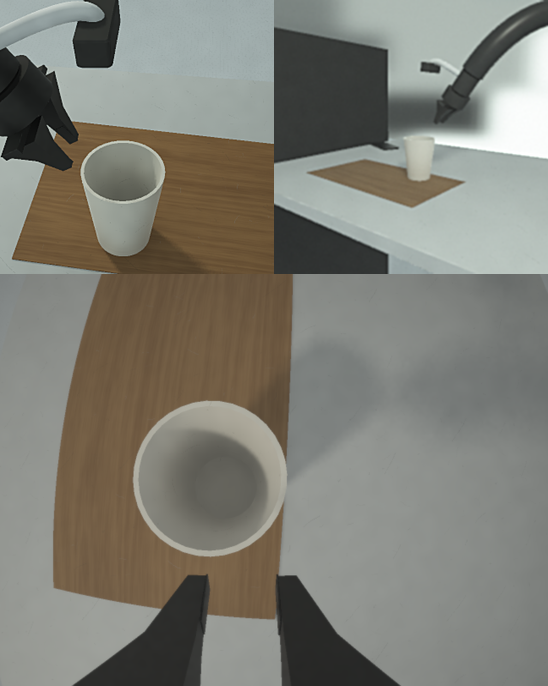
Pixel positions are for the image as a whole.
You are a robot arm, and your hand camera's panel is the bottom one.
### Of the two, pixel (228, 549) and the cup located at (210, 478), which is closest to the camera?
Pixel (228, 549), it seems.

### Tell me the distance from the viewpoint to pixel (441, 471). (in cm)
Estimated at 27.3 cm.

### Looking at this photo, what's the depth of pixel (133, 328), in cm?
26.5 cm or so.

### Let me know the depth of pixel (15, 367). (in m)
Depth: 0.256 m.

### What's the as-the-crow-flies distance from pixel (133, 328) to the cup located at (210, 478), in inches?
Around 6.6 in.

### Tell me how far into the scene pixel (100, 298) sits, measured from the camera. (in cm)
About 26.6 cm.

